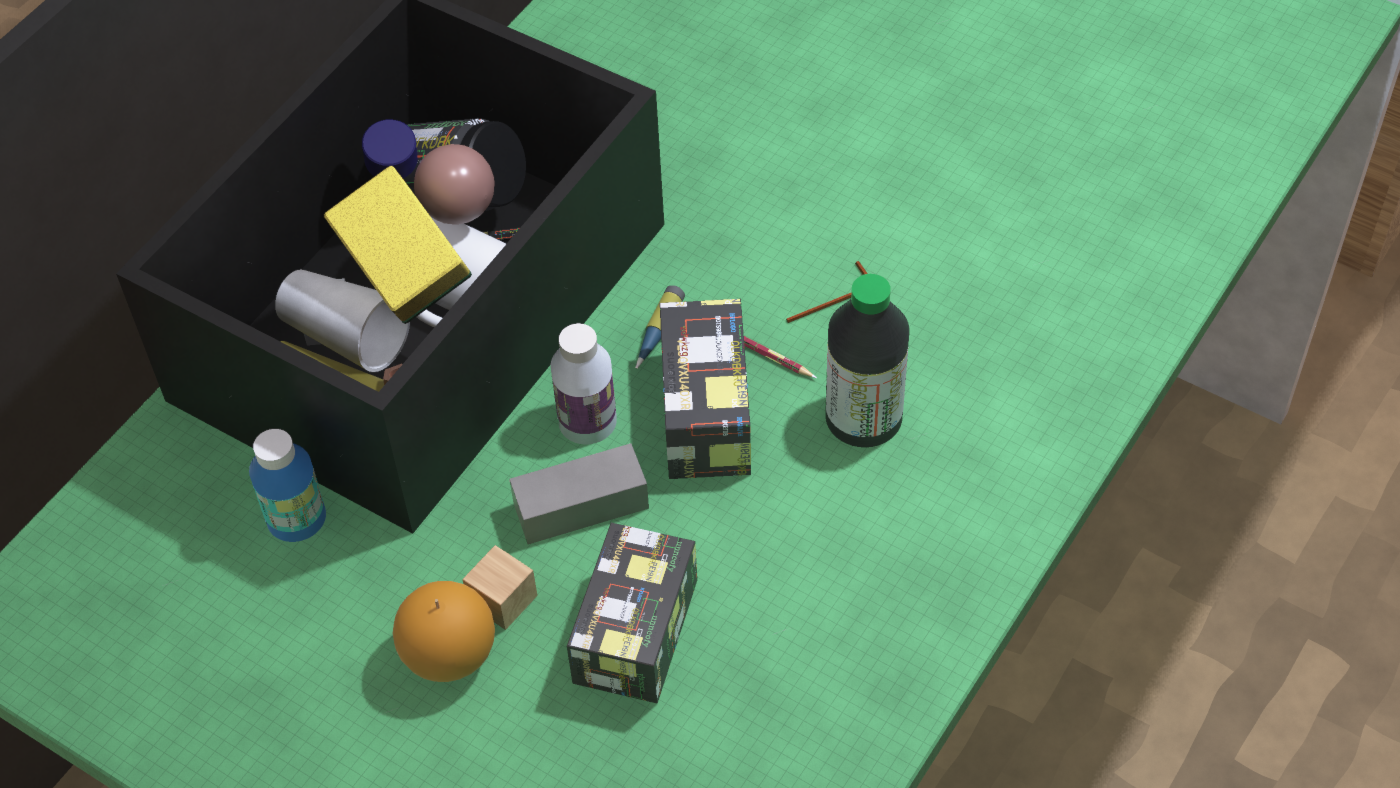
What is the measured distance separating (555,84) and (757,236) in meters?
0.227

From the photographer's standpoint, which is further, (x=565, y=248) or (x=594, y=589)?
(x=565, y=248)

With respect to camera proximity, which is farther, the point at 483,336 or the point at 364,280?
the point at 364,280

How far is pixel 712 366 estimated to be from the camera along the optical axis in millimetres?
1750

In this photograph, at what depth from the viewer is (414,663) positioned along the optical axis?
1627 millimetres

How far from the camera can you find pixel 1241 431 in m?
2.611

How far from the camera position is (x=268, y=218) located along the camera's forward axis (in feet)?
6.003

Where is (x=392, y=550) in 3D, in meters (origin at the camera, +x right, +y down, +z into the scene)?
(-0.247, 0.126, 1.739)

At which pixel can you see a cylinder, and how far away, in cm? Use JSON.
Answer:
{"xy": [390, 147], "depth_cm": 183.8}

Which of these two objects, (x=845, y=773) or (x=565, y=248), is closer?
(x=845, y=773)

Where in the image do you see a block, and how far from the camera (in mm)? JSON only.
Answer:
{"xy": [579, 493], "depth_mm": 1722}

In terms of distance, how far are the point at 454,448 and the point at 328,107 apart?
323mm

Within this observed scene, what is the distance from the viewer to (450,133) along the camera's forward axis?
1.855 meters

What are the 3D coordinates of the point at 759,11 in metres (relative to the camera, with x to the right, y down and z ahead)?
(0.057, -0.369, 2.091)

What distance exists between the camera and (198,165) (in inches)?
82.99

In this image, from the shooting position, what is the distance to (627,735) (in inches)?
64.37

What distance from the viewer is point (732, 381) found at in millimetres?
1740

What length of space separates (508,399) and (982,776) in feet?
2.726

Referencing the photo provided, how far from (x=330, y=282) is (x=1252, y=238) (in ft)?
2.628
